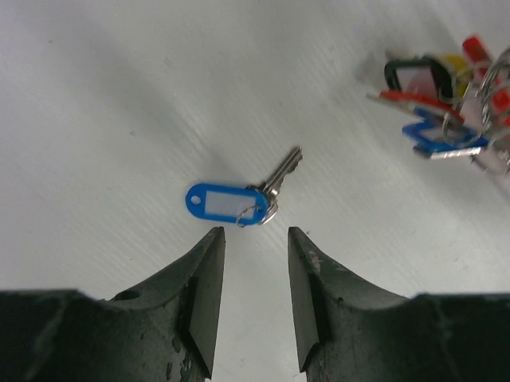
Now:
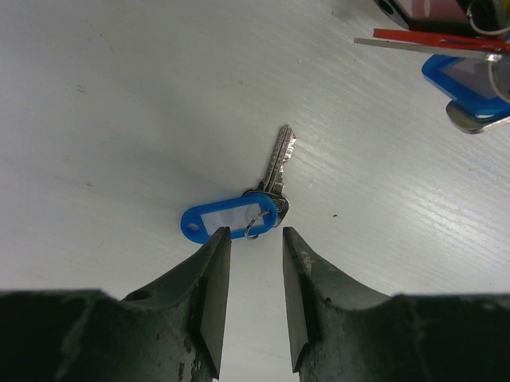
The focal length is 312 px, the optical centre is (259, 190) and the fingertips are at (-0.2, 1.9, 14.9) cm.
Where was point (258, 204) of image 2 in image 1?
[255, 199]
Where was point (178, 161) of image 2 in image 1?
[209, 142]
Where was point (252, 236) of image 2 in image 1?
[241, 225]
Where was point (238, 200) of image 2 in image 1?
[241, 191]
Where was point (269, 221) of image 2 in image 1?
[257, 216]
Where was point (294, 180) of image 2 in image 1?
[288, 190]
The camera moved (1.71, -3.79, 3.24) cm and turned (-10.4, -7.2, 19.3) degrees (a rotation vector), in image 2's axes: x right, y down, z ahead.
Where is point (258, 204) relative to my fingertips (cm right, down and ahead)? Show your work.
In image 1: (255, 199)
Lens distortion: small
Corrected for the turn = (255, 199) rotated by (10.4, 7.2, -19.3) degrees = (288, 137)
Disparity in y = 137 - 204 = -67 px
Pixels from centre = 137 - 190 = -53 px
Depth = (focal length · move down - pixels from centre · move ahead) / disparity = (312 · (-3.79) - (-53) · 3.24) / (-67) = (-1182.48 - (-171.72)) / (-67) = -1010.76 / (-67) = 15.1 cm
Right of the camera = (x - centre x) · depth / focal length = (258 - 259) · 15.1 / 312 = 0.0 cm
Down from the camera = (y - centre y) · depth / focal length = (204 - 190) · 15.1 / 312 = 0.7 cm
Offset = (right, down, depth) - fingertips = (0.0, 0.7, 15.1) - (-0.2, 1.9, 14.9) = (0.2, -1.2, 0.2) cm
Between the fingers? maybe
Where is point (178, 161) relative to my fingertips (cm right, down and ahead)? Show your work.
In image 1: (209, 142)
Lens distortion: small
Corrected for the turn = (209, 142) rotated by (10.4, 7.2, -19.3) degrees = (224, 97)
Disparity in y = 97 - 161 = -64 px
Pixels from centre = 97 - 190 = -93 px
Depth = (focal length · move down - pixels from centre · move ahead) / disparity = (312 · (-3.79) - (-93) · 3.24) / (-64) = (-1182.48 - (-301.32)) / (-64) = -881.16 / (-64) = 13.8 cm
Right of the camera = (x - centre x) · depth / focal length = (178 - 259) · 13.8 / 312 = -3.6 cm
Down from the camera = (y - centre y) · depth / focal length = (161 - 190) · 13.8 / 312 = -1.3 cm
Offset = (right, down, depth) - fingertips = (-3.6, -1.3, 13.8) - (-0.2, 1.9, 14.9) = (-3.4, -3.2, -1.1) cm
Between the fingers? no
